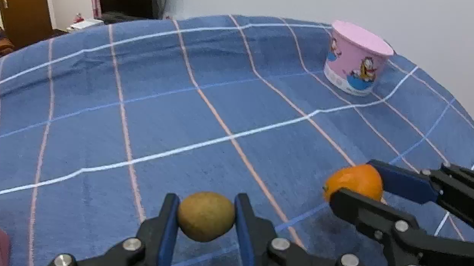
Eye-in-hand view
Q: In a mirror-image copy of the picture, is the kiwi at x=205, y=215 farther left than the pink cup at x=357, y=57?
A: no
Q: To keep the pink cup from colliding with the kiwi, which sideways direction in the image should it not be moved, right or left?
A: left
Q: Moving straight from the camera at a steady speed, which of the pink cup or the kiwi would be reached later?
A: the pink cup
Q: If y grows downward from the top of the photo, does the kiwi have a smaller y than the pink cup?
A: no
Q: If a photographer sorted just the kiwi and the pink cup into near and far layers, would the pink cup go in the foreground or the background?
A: the background
